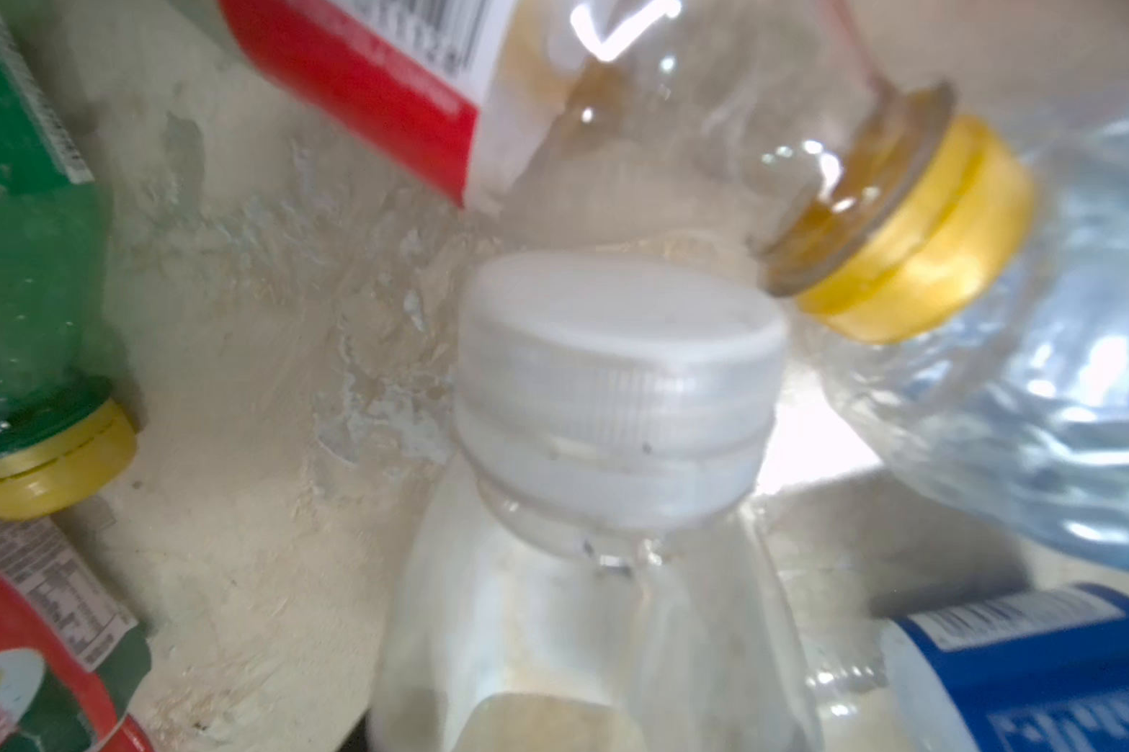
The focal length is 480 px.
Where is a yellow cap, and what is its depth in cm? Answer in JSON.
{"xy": [45, 477], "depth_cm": 10.8}
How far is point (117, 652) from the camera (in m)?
0.132
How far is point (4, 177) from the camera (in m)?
0.089
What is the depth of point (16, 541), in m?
0.121
